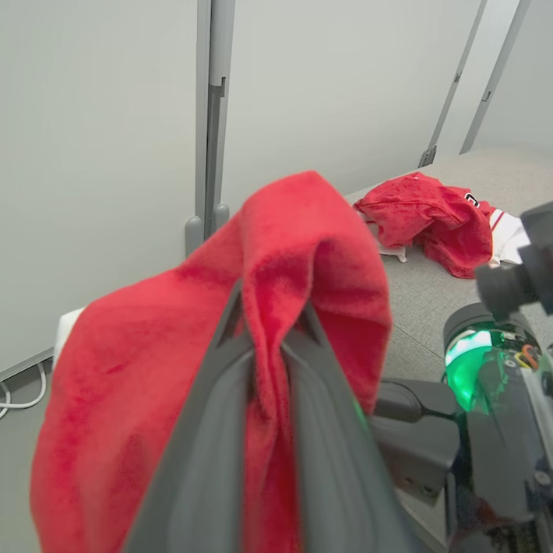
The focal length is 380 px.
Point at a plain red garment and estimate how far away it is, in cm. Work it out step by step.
Location: (428, 215)
Endpoints: (368, 193), (491, 245)
Span in the image = sqrt((491 - 368)**2 + (245 - 193)**2) = 134 px
True span ~ 16.7 cm
Depth = focal length * true span / span in the image = 380 * 16.7 / 134 = 47.4 cm
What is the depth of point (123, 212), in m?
0.650
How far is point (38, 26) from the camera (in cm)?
43.9
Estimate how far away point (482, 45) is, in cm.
128.0
